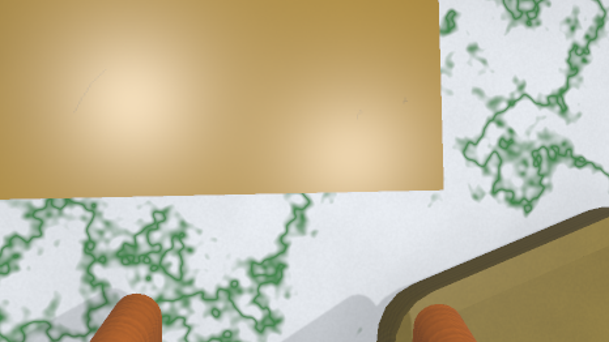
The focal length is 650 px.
The tray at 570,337 is located 8 centimeters from the end effector's fingertips.
Measured along the approach axis, the fingertips are short of the point at 292,108 by 3 centimeters.
Going by the hand-eye camera, the hand must shift toward the point at 292,108 up.
